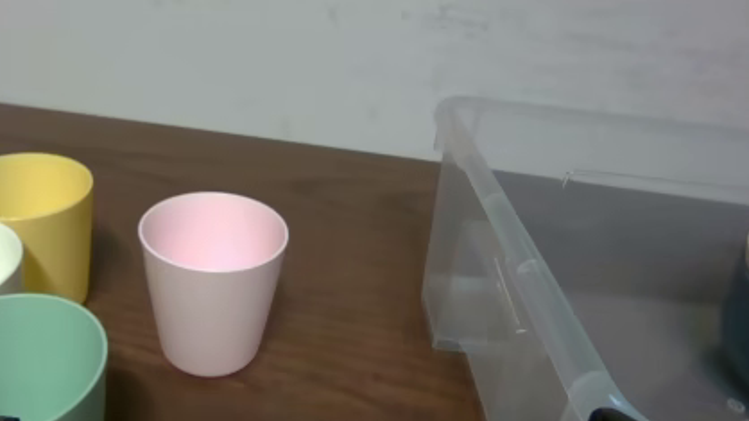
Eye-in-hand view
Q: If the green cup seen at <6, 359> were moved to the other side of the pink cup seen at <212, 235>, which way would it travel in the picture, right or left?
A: right
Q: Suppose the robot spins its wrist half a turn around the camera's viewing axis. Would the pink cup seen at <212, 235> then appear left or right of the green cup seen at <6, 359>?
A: left
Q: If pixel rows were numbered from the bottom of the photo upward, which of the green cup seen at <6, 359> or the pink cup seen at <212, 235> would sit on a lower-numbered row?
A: the green cup
